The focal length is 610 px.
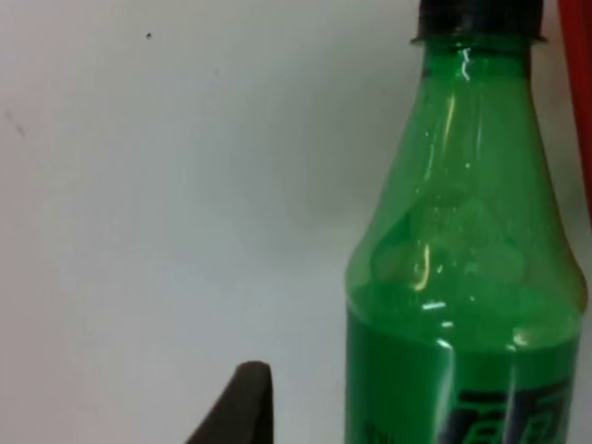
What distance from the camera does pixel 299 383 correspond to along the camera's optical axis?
19.9 centimetres

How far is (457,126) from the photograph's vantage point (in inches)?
5.77

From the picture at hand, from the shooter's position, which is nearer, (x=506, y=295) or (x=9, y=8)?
(x=506, y=295)

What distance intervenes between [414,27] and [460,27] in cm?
3.9

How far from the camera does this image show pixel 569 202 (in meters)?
0.185

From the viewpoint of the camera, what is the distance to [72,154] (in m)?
0.188

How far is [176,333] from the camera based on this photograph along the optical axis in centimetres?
19.7

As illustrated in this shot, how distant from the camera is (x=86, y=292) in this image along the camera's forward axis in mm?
196

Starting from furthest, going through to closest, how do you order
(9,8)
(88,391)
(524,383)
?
(88,391), (9,8), (524,383)

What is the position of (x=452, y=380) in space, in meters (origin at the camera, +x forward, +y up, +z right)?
(0.135, -0.035, 0.034)

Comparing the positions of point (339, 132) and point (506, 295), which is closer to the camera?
point (506, 295)

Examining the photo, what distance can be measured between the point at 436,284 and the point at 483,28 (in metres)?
0.059

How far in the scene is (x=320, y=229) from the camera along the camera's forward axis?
0.622ft

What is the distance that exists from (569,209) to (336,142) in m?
0.073

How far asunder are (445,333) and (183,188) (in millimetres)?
93

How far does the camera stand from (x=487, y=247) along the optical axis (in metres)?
0.141

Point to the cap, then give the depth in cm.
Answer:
[481, 6], 13.8 cm

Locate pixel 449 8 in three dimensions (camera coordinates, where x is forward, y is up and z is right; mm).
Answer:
(141, 49, 35)
